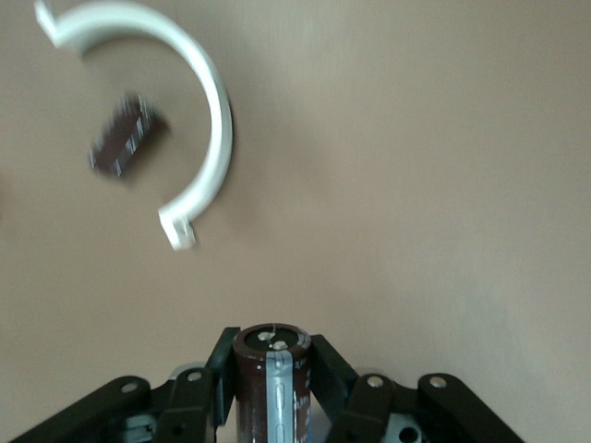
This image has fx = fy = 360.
Input: If motion from the dark brown capacitor located at column 270, row 374's position to the loose dark capacitor located at column 127, row 137's position continued one more equal step, would it end up to the left or right of the loose dark capacitor located at column 127, row 137?
Output: left
Input: Counting items across the picture from one side, which side, right or left, should you count from for the loose dark capacitor located at column 127, row 137 to be counted after the dark brown capacitor located at column 270, row 374?
Output: right
Input: Pulled directly away from the camera, would the dark brown capacitor located at column 270, row 374 lead the way ahead of the loose dark capacitor located at column 127, row 137?
Output: no
